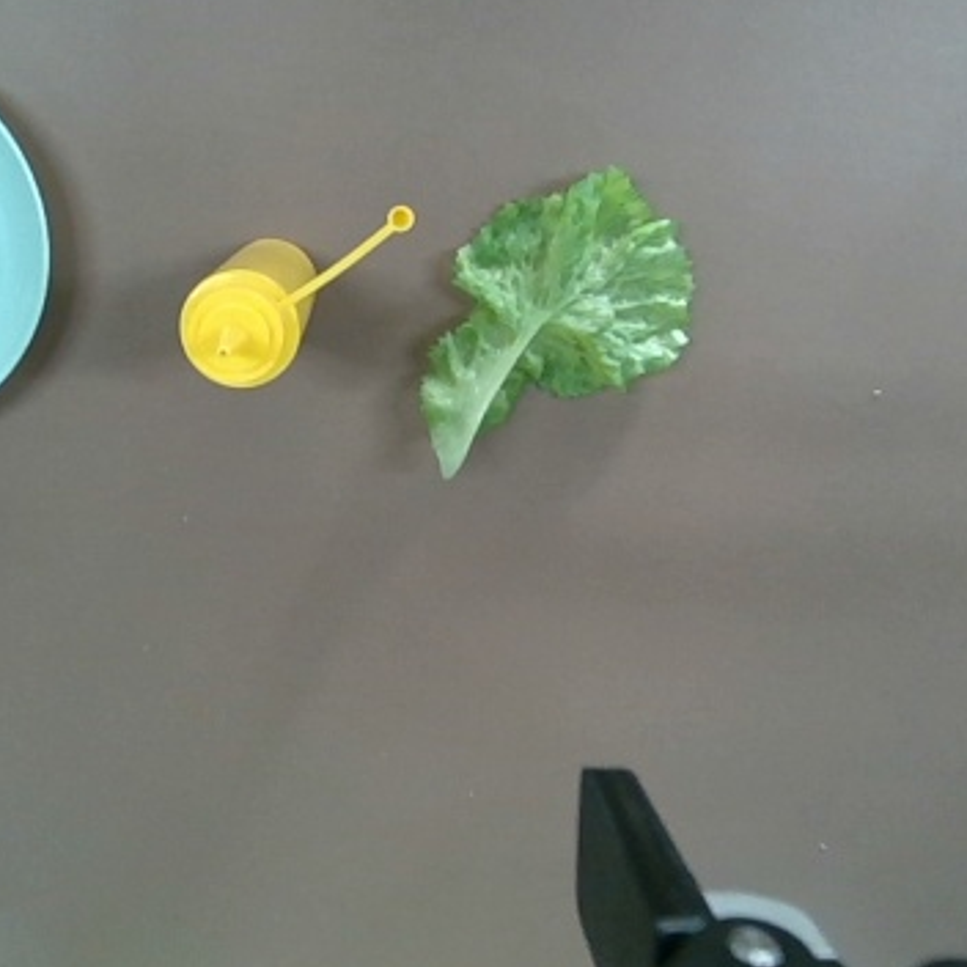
[request] From the camera's view, would pushing the yellow squeeze bottle located at x=245, y=317 on its left side make it slide toward the green lettuce leaf?
[reply] yes
[request] If I nudge the green lettuce leaf horizontally to increase its separation from the gripper, does it move right or left?
[reply] right
[request] After exchanging the two side halves of this picture, would the right half contain the yellow squeeze bottle located at x=245, y=317?
[reply] yes
